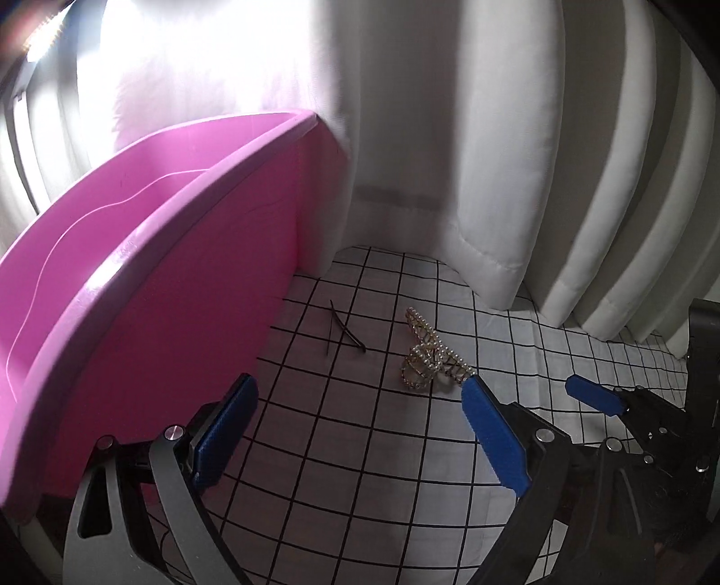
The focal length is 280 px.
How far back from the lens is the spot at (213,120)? Maybe 0.225 m.
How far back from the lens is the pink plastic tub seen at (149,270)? Maybe 0.075 m.
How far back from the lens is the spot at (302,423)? Maybe 0.214 m.
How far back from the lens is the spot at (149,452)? Maybe 0.054 m.
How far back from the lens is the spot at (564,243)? Maybe 0.239 m.
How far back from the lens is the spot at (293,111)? Maybe 0.209 m.
